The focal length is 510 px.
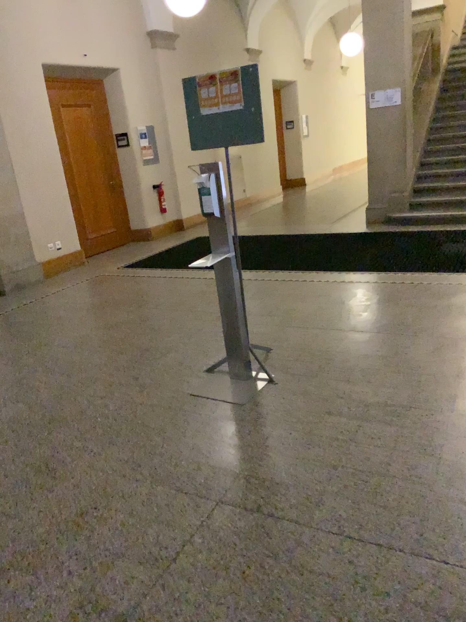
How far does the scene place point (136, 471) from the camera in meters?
2.45

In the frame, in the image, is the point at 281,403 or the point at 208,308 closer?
the point at 281,403

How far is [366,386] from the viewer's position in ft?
9.79

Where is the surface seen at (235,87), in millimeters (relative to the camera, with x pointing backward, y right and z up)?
(-2842, 20, 1199)

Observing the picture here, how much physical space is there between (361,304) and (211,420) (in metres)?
2.04

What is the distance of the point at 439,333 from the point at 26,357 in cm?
311

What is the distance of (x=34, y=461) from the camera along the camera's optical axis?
265 cm

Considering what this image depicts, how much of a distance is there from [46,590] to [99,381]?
5.69 ft

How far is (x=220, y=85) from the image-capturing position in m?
2.91

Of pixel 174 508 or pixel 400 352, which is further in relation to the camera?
pixel 400 352

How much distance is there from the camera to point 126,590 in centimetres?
179

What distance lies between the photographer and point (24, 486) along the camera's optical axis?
246 centimetres

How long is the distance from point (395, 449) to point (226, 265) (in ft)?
4.55

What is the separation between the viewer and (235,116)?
2891 mm

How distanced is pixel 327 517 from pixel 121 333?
274 centimetres

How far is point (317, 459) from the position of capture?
2.38 m

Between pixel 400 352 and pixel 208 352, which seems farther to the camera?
pixel 208 352

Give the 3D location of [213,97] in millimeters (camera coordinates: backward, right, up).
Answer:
(-2945, -105, 1187)

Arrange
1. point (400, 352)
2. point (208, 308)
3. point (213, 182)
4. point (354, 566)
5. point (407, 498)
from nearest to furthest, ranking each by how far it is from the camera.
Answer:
1. point (354, 566)
2. point (407, 498)
3. point (213, 182)
4. point (400, 352)
5. point (208, 308)

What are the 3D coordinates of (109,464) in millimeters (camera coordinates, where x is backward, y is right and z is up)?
(-2539, -607, -790)

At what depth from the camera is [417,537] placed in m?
1.87

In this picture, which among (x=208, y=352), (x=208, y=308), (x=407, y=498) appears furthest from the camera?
(x=208, y=308)

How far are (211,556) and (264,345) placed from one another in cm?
196
